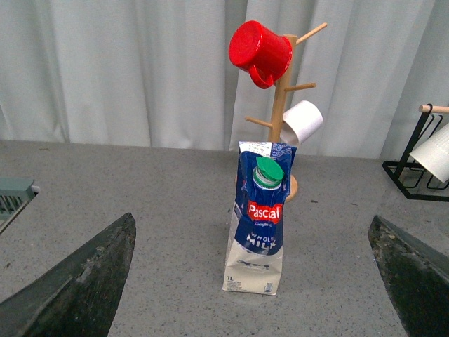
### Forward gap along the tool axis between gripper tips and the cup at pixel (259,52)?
33.7 centimeters.

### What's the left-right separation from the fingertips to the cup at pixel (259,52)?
3.9 centimeters right.

